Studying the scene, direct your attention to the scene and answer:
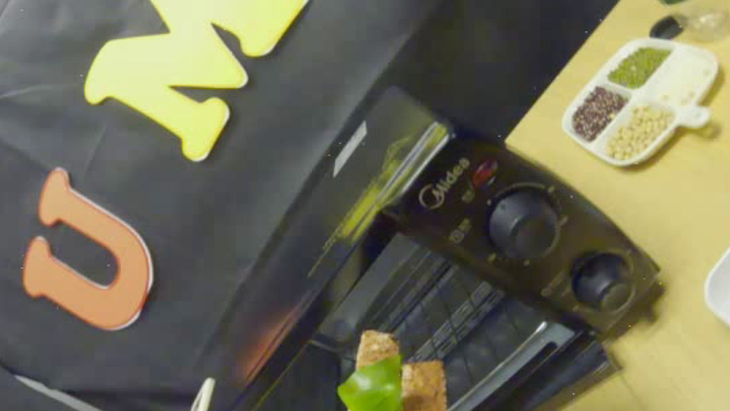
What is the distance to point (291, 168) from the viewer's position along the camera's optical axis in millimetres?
702

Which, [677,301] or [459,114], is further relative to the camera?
[459,114]

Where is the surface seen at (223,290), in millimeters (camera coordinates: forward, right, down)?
(795, -274, 181)

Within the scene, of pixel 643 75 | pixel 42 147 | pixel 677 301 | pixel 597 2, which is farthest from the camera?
pixel 42 147

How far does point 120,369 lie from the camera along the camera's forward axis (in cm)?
88.4

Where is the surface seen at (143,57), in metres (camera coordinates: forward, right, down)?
(0.628, -0.368, -0.293)

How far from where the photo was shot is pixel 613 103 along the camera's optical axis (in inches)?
15.33

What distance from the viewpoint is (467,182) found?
19.6 centimetres

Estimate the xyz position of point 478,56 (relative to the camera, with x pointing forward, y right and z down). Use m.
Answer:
(0.621, 0.170, -0.264)

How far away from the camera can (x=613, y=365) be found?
24.2cm

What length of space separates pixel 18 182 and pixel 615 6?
44.50 inches

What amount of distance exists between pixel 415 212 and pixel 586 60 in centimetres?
48.0

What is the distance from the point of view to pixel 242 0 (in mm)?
598

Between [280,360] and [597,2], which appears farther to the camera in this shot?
[597,2]

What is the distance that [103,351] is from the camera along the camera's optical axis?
0.86m

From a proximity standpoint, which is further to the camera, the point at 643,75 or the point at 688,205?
the point at 643,75

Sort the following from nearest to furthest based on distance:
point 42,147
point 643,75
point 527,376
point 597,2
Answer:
point 527,376 → point 643,75 → point 597,2 → point 42,147

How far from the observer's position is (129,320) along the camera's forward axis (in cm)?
83.2

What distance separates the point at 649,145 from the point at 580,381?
0.23 metres

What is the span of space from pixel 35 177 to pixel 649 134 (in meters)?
0.97

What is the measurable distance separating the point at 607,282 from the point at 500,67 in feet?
1.68

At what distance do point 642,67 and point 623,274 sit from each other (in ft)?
1.00

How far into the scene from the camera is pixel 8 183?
68.7cm
